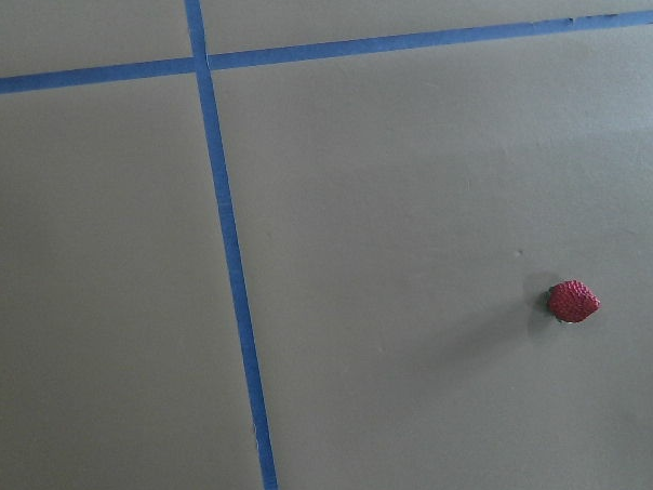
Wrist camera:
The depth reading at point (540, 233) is 36.7 cm.
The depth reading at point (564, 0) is 35.8 cm.
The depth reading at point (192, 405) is 34.1 cm.
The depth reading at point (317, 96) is 33.8 cm.
